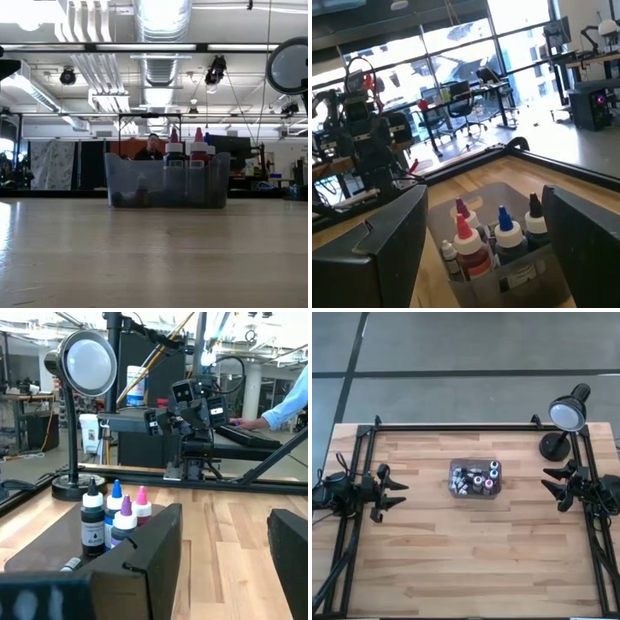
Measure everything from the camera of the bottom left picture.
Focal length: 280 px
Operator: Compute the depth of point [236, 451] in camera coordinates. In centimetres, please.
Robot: 95.4 centimetres
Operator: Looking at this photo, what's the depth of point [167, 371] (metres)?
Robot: 1.387 metres
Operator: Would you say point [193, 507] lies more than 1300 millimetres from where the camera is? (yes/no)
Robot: no
